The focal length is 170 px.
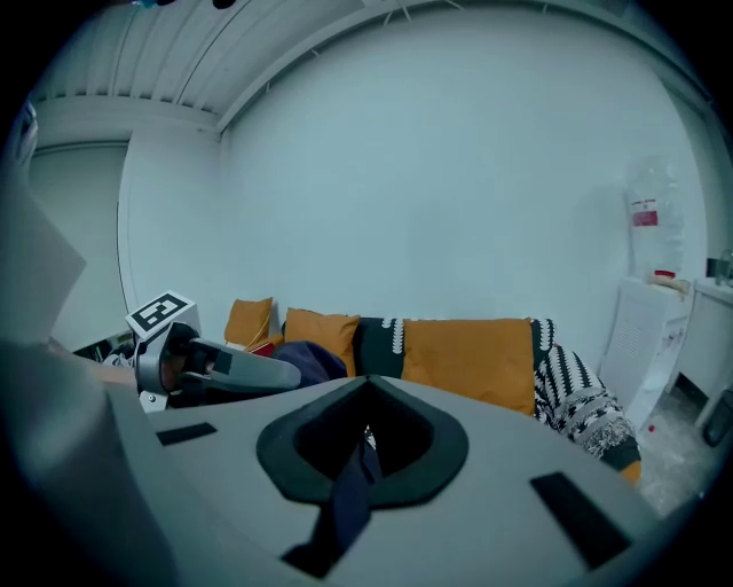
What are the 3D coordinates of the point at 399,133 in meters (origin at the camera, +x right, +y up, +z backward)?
(0.154, 0.811, -0.700)

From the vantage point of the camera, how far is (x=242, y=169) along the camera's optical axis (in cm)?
123.3

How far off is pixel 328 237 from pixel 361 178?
382 millimetres

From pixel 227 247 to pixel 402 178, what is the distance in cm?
178.9

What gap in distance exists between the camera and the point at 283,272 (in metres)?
1.18

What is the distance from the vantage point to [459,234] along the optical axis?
69.9cm

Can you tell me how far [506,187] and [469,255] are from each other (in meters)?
0.36

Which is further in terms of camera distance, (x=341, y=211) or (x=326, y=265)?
(x=326, y=265)

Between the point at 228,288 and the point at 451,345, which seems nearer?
the point at 451,345

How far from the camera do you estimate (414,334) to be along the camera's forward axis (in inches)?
27.71

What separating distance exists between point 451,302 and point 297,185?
3.866 feet

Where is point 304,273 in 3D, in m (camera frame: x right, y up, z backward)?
(-0.429, 0.118, -1.097)

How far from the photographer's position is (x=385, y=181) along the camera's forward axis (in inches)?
30.92

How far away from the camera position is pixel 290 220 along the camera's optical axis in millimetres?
1073

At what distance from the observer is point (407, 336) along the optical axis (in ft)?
2.40

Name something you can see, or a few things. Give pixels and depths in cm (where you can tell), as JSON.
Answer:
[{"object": "dark strap", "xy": [348, 493]}, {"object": "sofa", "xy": [481, 362], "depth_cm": 53.3}]

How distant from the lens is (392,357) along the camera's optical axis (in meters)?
0.84

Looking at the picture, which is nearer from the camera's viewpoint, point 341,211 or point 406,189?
point 406,189
